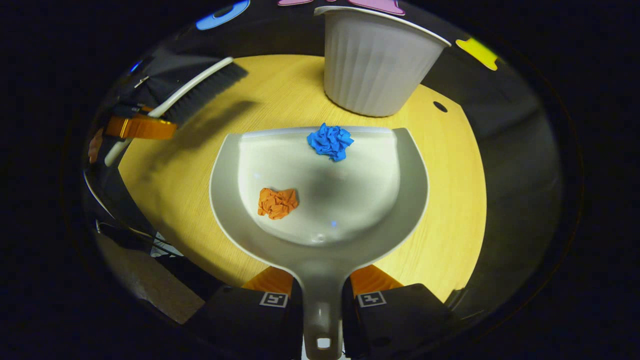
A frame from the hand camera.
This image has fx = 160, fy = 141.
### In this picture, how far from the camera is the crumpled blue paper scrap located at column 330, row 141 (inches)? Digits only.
6.7

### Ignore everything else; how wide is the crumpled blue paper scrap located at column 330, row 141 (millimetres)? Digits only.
43

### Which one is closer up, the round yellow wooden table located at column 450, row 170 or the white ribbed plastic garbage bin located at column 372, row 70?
white ribbed plastic garbage bin

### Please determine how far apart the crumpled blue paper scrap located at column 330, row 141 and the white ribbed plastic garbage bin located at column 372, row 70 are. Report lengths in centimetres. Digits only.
14.9

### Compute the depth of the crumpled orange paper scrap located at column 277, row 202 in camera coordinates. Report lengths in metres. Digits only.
0.159

